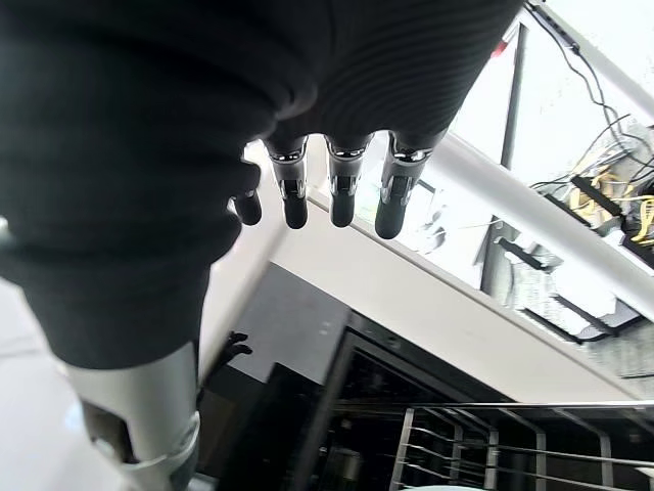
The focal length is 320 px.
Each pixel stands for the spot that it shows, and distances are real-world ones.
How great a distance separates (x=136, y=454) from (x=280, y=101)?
8.5cm

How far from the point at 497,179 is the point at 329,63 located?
519 mm

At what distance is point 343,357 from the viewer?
0.329m

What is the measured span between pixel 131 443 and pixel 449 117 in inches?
4.46

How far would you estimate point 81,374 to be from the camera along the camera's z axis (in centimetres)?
6.3

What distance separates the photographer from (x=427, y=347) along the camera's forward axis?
0.371 m

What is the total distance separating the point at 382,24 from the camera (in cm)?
5.8

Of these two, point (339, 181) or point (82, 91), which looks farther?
point (339, 181)

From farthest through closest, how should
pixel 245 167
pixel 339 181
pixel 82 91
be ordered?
1. pixel 339 181
2. pixel 245 167
3. pixel 82 91

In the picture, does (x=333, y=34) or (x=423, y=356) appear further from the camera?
(x=423, y=356)

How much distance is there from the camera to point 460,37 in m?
0.061

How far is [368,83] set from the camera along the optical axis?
0.240 ft

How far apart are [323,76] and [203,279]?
0.160ft

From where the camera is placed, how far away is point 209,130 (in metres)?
0.051

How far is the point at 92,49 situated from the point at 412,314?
37.6 centimetres

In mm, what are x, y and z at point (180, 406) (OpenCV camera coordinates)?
(-32, 35, 78)

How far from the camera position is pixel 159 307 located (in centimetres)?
6.0

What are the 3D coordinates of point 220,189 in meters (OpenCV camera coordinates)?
(-0.017, -0.013, 0.059)

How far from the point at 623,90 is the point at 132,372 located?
1303 millimetres

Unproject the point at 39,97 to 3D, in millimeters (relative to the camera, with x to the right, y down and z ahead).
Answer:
(-34, -20, 39)

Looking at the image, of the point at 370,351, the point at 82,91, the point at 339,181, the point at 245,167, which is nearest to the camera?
the point at 82,91

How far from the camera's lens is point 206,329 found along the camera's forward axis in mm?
261

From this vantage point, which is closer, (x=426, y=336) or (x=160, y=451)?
(x=160, y=451)
